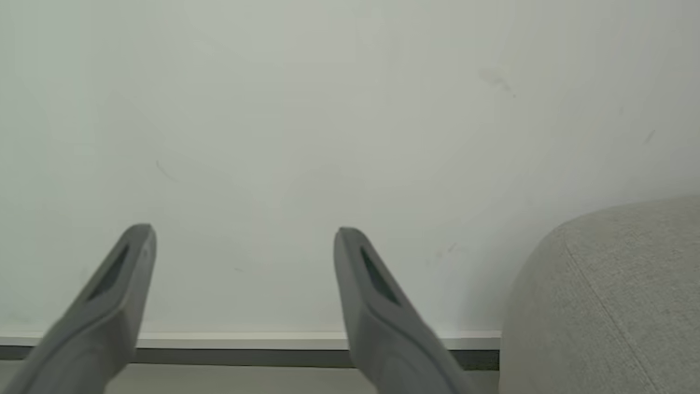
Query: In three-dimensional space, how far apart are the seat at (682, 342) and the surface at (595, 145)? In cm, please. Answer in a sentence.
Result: Between the seat at (682, 342) and the surface at (595, 145), the distance is 31.1 centimetres.
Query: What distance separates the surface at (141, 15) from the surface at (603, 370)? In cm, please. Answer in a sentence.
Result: The straight-line distance between the surface at (141, 15) and the surface at (603, 370) is 57.1 centimetres.
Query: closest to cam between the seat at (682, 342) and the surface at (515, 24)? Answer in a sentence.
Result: Between the surface at (515, 24) and the seat at (682, 342), the nearer to the camera turns out to be the seat at (682, 342).
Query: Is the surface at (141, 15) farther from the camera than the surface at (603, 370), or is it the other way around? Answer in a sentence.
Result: Comparing the surface at (141, 15) with the surface at (603, 370), the object at greater depth is the surface at (141, 15).
